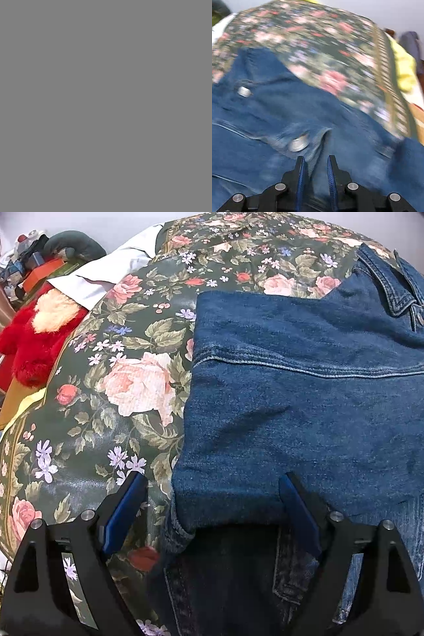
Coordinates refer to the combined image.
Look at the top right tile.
The metal button at (298, 145) sits 152 millimeters from the camera.
The scene depth at the spot at (365, 149) is 159 millimeters.
In camera coordinates, the spot at (298, 171) has a depth of 90 millimeters.
The distance between the lens and the spot at (388, 15) is 1040 millimeters.
From the viewpoint of this photo, the spot at (360, 21) is 446 millimeters away.
